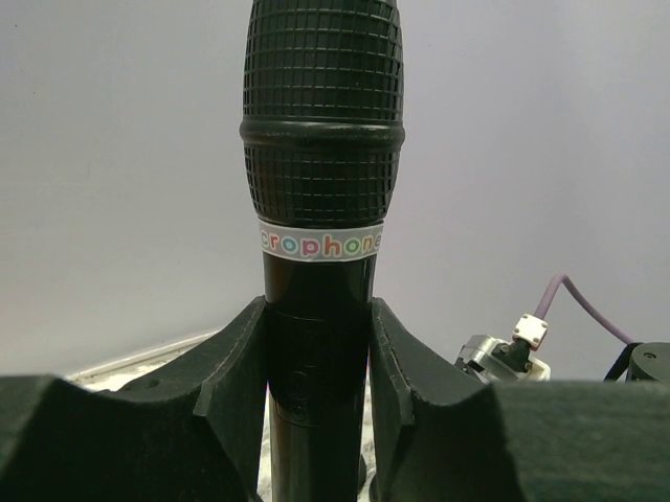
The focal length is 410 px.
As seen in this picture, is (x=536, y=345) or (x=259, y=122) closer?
(x=259, y=122)

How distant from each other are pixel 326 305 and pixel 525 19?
0.742 meters

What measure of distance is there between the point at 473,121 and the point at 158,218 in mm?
564

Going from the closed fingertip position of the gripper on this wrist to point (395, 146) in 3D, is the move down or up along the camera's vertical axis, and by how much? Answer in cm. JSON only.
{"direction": "up", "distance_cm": 4.6}

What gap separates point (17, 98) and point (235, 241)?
0.399 metres

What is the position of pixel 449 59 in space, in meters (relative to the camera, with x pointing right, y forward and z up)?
(0.204, 0.746, 0.361)

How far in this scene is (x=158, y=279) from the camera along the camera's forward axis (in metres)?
0.689

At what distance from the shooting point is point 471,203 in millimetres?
760

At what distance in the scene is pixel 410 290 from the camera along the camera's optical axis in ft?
2.836

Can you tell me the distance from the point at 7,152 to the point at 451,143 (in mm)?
670

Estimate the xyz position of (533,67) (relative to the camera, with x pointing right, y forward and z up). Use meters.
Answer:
(0.317, 0.661, 0.307)

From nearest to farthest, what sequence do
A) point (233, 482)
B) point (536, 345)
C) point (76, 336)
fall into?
point (233, 482) → point (536, 345) → point (76, 336)

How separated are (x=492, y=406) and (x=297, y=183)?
0.075 meters

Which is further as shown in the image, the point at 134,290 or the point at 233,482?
the point at 134,290

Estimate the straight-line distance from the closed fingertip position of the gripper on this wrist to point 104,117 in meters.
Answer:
0.510

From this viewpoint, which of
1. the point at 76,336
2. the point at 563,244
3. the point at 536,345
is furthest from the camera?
the point at 563,244

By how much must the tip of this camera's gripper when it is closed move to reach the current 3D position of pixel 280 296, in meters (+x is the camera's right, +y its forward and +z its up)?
(-0.009, -0.035, 0.008)

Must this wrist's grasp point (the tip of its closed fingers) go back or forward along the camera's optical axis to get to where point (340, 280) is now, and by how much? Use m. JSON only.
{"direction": "back", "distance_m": 0.040}

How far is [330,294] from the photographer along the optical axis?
11.0cm

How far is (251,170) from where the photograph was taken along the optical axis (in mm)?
108

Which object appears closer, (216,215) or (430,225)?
(216,215)

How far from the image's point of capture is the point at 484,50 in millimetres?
706

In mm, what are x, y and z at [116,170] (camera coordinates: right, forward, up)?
(-305, 559, 117)

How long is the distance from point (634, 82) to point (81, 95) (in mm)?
742

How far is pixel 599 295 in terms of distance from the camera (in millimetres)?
651

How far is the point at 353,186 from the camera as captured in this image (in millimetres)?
100

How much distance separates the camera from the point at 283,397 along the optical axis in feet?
0.407
